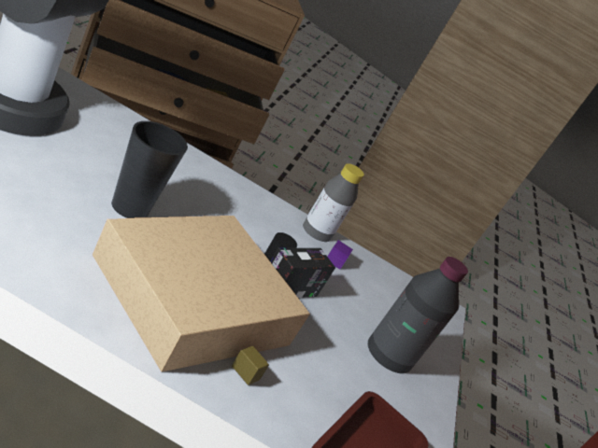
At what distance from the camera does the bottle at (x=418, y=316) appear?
approx. 84 cm
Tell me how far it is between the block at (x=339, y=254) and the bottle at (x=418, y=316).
approx. 19 cm
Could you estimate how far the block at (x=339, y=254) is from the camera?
approx. 100 cm
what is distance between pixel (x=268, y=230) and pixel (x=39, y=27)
approx. 39 cm
